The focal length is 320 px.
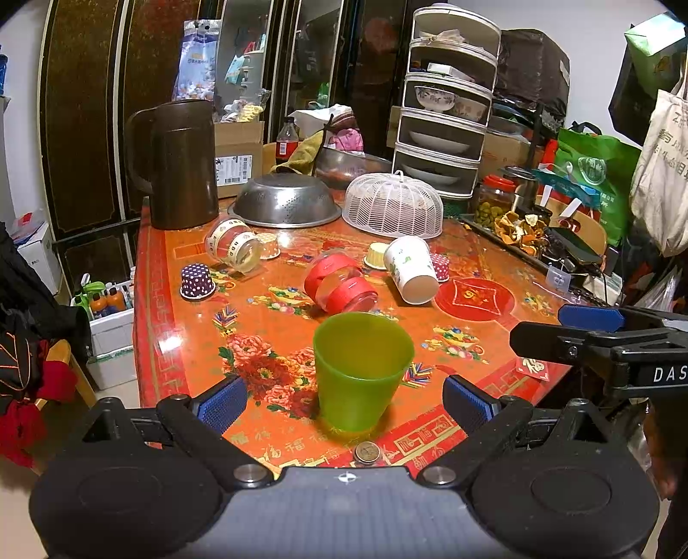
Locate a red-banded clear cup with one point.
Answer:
(340, 288)

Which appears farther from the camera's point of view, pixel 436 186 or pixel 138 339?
pixel 436 186

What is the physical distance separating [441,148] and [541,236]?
0.320 m

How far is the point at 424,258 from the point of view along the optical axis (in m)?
0.408

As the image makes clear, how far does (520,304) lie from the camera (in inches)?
18.13

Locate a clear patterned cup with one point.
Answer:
(232, 245)

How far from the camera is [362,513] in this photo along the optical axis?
0.049m

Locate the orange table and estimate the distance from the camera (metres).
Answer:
[181, 336], 0.322 metres

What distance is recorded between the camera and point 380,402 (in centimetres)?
22.6

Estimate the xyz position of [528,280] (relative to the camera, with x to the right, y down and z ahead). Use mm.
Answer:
(352, -46, 540)

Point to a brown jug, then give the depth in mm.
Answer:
[181, 164], 499 mm

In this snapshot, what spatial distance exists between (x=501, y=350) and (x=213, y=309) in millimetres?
357

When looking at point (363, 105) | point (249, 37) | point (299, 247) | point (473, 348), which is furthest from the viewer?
point (363, 105)

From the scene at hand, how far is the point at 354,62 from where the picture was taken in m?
1.088

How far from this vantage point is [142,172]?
48.4cm

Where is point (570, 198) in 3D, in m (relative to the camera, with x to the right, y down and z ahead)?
(0.779, -0.365, 0.858)

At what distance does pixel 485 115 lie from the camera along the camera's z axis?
0.648 meters

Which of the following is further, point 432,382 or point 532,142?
point 532,142

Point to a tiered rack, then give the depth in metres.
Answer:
(447, 108), 0.618 metres

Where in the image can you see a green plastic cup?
(361,370)

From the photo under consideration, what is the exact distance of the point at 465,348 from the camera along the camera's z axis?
362mm

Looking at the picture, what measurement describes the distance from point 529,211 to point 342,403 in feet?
2.276

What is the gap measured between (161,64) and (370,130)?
1007 millimetres
